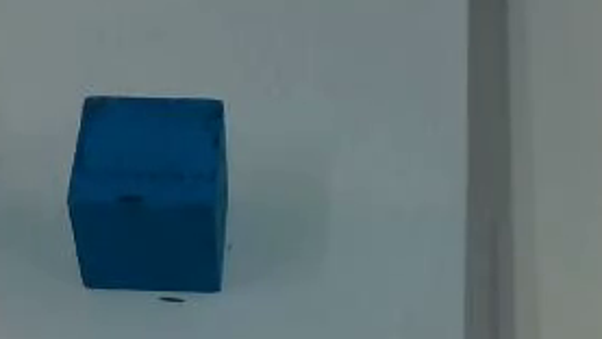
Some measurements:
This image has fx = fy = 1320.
narrower than 3.2 cm, the blue cube? Yes or no?
=> no
Where along the depth axis is the blue cube, counting from the camera?
=> 43.5 cm
